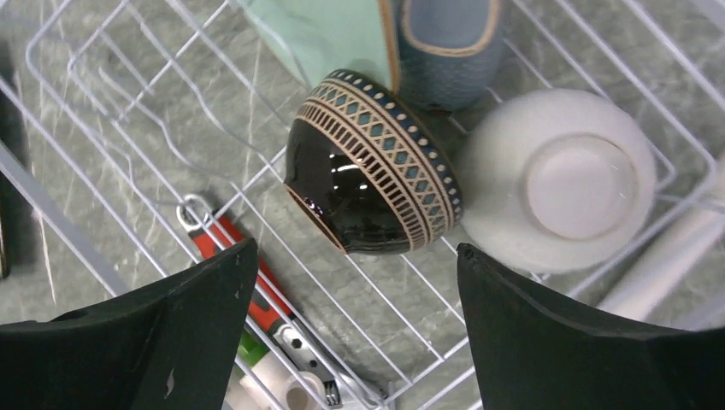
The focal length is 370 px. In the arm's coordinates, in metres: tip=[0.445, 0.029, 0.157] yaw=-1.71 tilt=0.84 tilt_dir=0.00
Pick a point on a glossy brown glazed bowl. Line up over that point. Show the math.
Glossy brown glazed bowl: at (371, 183)
Going straight down, the gripper lands at: (368, 238)
Gap right in the image ≈ 0.004 m
Gap up in the image ≈ 0.027 m
Image right, in the arm's axes = (cos(yaw), sin(yaw)) = (cos(-1.71), sin(-1.71)) = (-0.139, -0.990)
Image up, in the arm's axes = (-sin(yaw), cos(yaw)) = (0.990, -0.139)
Move = gap right × image right + gap up × image up = 0.004 × (-0.139, -0.990) + 0.027 × (0.990, -0.139) = (0.026, -0.008) m
New position = tip + move = (0.445, 0.029) + (0.026, -0.008) = (0.471, 0.021) m
Distance to move = √(0.026² + (-0.008)²) = 0.027 m
Already lined up (within 0.02 m)? 0.027 ≥ 0.02, so no
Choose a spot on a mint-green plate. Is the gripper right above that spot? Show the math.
Mint-green plate: at (336, 33)
Going straight down, the gripper lands at: (368, 238)
Gap right in the image ≈ -0.016 m
Gap up in the image ≈ 0.102 m
Image right, in the arm's axes = (cos(yaw), sin(yaw)) = (cos(-1.71), sin(-1.71)) = (-0.139, -0.990)
Image up, in the arm's axes = (-sin(yaw), cos(yaw)) = (0.990, -0.139)
Move = gap right × image right + gap up × image up = -0.016 × (-0.139, -0.990) + 0.102 × (0.990, -0.139) = (0.103, 0.002) m
New position = tip + move = (0.445, 0.029) + (0.103, 0.002) = (0.548, 0.031) m
Distance to move = √(0.103² + 0.002²) = 0.103 m
Lined up (within 0.02 m)? 0.103 ≥ 0.02, so no
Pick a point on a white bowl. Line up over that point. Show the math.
White bowl: at (557, 170)
Going straight down, the gripper lands at: (368, 238)
Gap right in the image ≈ 0.094 m
Gap up in the image ≈ 0.033 m
Image right, in the arm's axes = (cos(yaw), sin(yaw)) = (cos(-1.71), sin(-1.71)) = (-0.139, -0.990)
Image up, in the arm's axes = (-sin(yaw), cos(yaw)) = (0.990, -0.139)
Move = gap right × image right + gap up × image up = 0.094 × (-0.139, -0.990) + 0.033 × (0.990, -0.139) = (0.020, -0.098) m
New position = tip + move = (0.445, 0.029) + (0.020, -0.098) = (0.465, -0.069) m
Distance to move = √(0.020² + (-0.098)²) = 0.100 m
Already lined up (within 0.02 m)? 0.100 ≥ 0.02, so no
